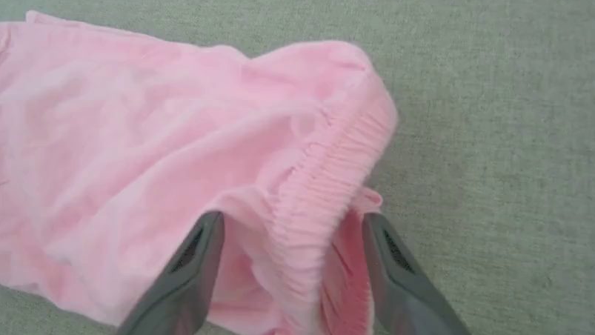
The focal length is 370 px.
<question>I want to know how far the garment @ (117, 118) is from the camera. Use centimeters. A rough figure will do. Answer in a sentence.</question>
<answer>The garment @ (117, 118) is at a depth of 19 centimeters.</answer>
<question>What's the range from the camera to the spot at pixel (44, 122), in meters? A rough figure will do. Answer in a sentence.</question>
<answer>In camera coordinates, the spot at pixel (44, 122) has a depth of 0.21 meters.</answer>
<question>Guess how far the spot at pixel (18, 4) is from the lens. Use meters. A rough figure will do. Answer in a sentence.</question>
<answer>The depth of the spot at pixel (18, 4) is 0.34 meters.</answer>
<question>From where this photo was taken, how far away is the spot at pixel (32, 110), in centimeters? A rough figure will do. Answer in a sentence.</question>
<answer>Along the camera's viewing axis, the spot at pixel (32, 110) is 21 centimeters out.</answer>
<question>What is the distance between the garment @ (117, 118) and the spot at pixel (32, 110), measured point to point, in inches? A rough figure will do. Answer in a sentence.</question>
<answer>As the crow flies, the garment @ (117, 118) to the spot at pixel (32, 110) is 2 inches.</answer>
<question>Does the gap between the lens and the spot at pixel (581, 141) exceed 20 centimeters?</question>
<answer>no</answer>
